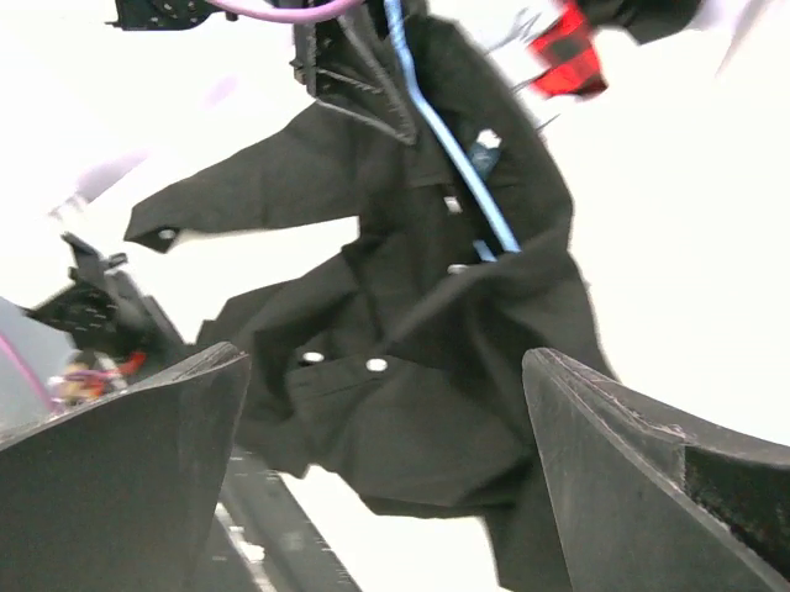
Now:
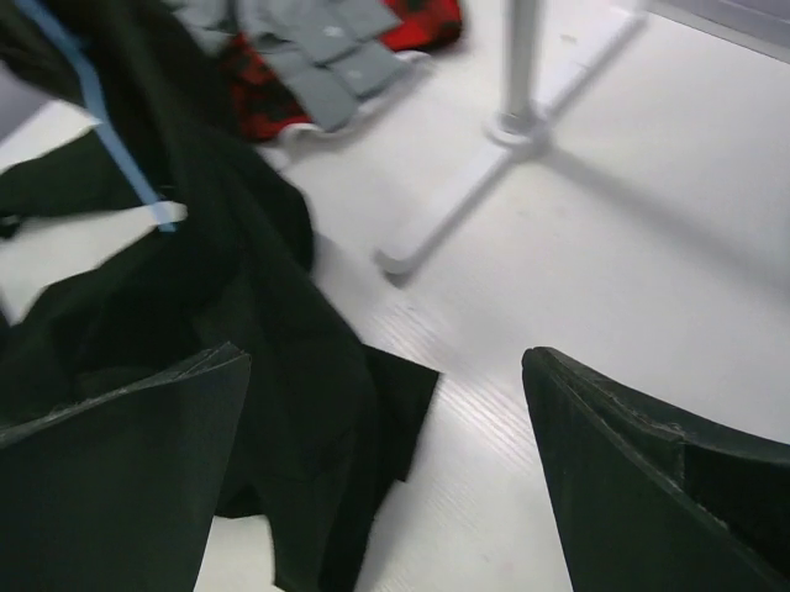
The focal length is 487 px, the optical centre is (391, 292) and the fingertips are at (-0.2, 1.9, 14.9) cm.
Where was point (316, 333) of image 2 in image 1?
[574, 347]
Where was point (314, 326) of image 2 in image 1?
[577, 339]
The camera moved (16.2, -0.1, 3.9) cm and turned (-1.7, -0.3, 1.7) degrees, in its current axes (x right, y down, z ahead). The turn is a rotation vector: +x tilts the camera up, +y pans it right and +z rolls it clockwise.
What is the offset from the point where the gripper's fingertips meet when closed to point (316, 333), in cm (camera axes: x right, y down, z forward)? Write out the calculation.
Same point in image 1: (574, 347)
Lens distortion: small
With the camera's turn undone = (574, 347) rotated by (1.7, 0.3, -1.7) degrees = (578, 327)
Shift in x = 578 − 316 = 262 px
Pixels from centre = 578 − 391 = 187 px
Depth = (focal length × move right − pixels from centre × move ahead) ÷ shift = (487 × 16.2 − 187 × 3.9) ÷ 262 = (7889.4 − 729.3) ÷ 262 = 7160.1 ÷ 262 = 27.3 cm
Right of the camera = (x − centre x) × depth ÷ focal length = (316 − 391) × 27.3 ÷ 487 = -4.2 cm
Down from the camera = (y − centre y) × depth ÷ focal length = (333 − 292) × 27.3 ÷ 487 = 2.3 cm
From the fingertips = (right, down, depth) − fingertips = (-4.2, 2.3, 27.3) − (-0.2, 1.9, 14.9) = (-4.0, 0.4, 12.4) cm
Between the fingers? no
